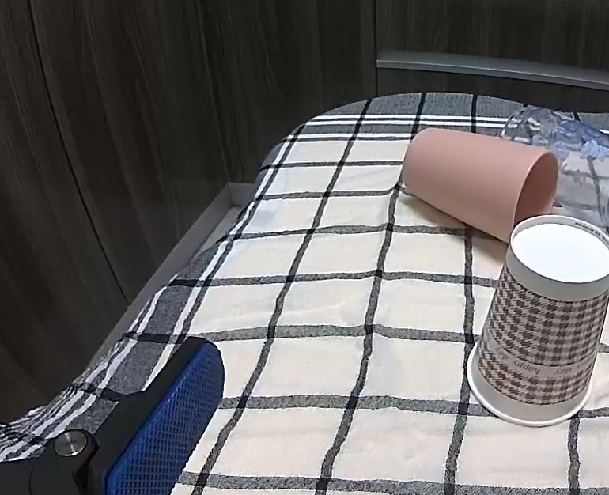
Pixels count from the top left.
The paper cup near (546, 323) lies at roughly 7 inches from the camera.
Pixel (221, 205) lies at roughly 47 inches from the camera.
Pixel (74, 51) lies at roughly 26 inches from the camera.
